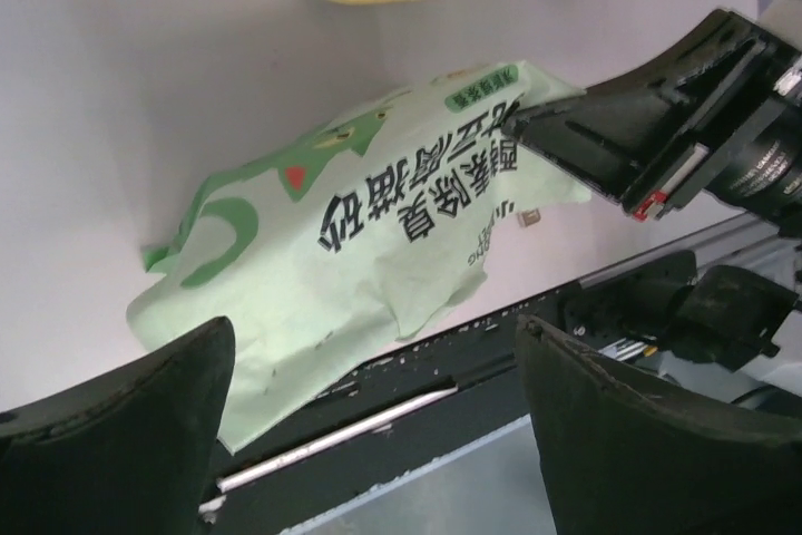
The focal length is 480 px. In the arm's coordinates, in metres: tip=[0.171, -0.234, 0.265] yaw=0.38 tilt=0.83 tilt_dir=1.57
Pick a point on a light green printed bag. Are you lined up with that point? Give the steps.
Light green printed bag: pixel (329, 247)
Spot straight below the gripper: (309, 287)
Error right in the image ~ 0.011 m
Error up in the image ~ 0.018 m
Image right, in the arm's axes = (cos(yaw), sin(yaw)) = (cos(0.38), sin(0.38)) = (0.929, 0.371)
Image up, in the arm's axes = (-sin(yaw), cos(yaw)) = (-0.371, 0.929)
Move = error right * image right + error up * image up = 0.011 * (0.929, 0.371) + 0.018 * (-0.371, 0.929) = (0.004, 0.021) m
New position = tip + move = (0.171, -0.234) + (0.004, 0.021) = (0.175, -0.213) m
Length of the move = sqrt(0.004**2 + 0.021**2) = 0.021 m
Lined up (within 0.02 m)? 0.021 >= 0.02, so no
